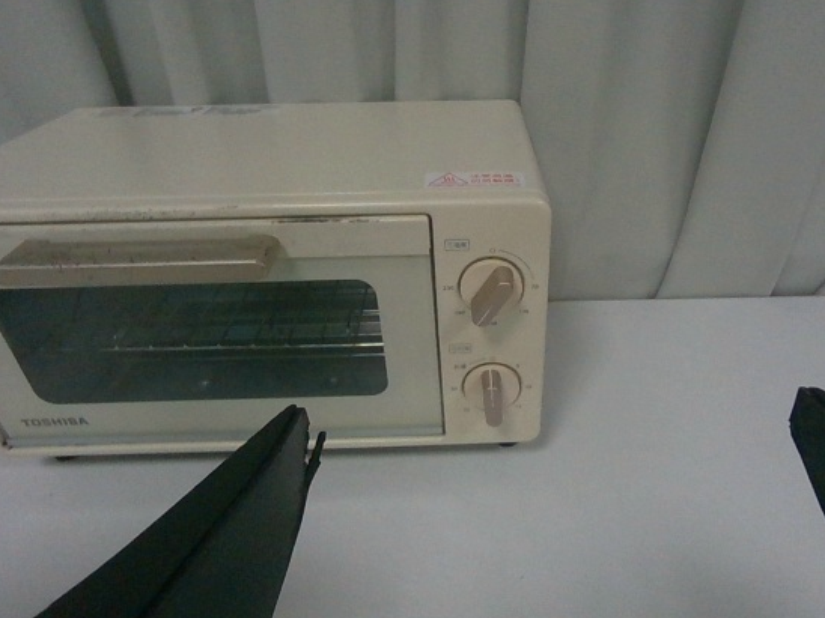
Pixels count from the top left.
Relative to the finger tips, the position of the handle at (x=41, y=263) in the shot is higher.
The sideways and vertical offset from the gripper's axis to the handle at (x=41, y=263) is 22.0 centimetres left and 6.9 centimetres down.
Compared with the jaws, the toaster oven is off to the left.
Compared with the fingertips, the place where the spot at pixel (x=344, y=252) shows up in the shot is higher.
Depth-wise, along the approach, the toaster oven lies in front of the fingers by 17.4 centimetres.
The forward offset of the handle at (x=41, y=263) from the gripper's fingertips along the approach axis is 17.5 centimetres.
